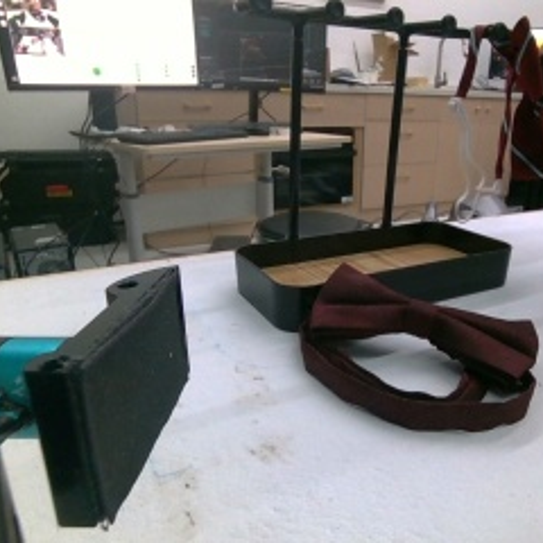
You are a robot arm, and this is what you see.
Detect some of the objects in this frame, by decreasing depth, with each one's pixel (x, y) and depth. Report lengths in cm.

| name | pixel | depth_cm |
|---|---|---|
| wooden drawer cabinet | [412, 186] | 300.2 |
| wooden drawer cabinet | [419, 141] | 292.7 |
| wooden drawer cabinet | [378, 107] | 272.4 |
| wooden drawer cabinet | [315, 109] | 259.1 |
| wooden drawer cabinet | [220, 164] | 251.1 |
| wooden drawer cabinet | [152, 107] | 232.9 |
| computer monitor | [236, 48] | 181.5 |
| black keyboard | [218, 132] | 165.6 |
| black jewelry stand | [437, 261] | 33.6 |
| maroon bow tie | [496, 388] | 24.1 |

